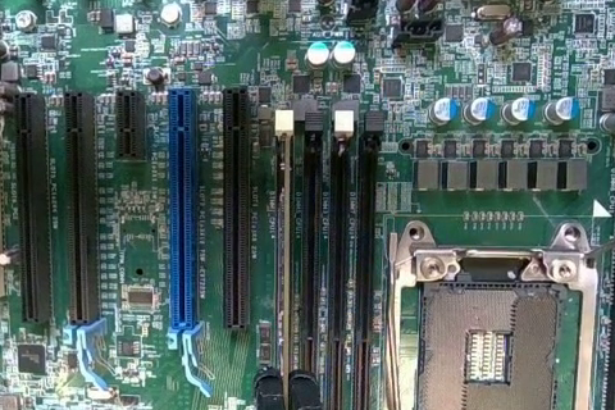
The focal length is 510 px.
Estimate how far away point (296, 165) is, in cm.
19.1
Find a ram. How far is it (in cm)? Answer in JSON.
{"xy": [286, 247], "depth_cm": 19.2}
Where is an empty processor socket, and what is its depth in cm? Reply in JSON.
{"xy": [491, 341], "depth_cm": 19.0}
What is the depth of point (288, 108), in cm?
19.2
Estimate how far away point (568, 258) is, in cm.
18.4
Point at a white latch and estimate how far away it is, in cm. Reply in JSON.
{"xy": [282, 123], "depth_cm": 17.4}
